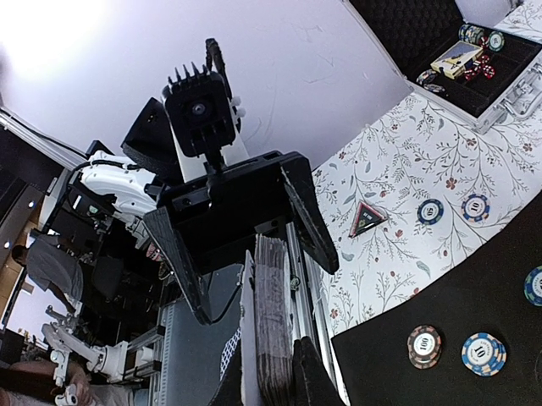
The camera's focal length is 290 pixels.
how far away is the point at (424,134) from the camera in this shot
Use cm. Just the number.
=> 42.7
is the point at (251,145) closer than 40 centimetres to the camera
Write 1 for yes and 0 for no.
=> 0
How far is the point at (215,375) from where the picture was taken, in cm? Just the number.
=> 50.1
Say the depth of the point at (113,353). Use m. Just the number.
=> 0.829
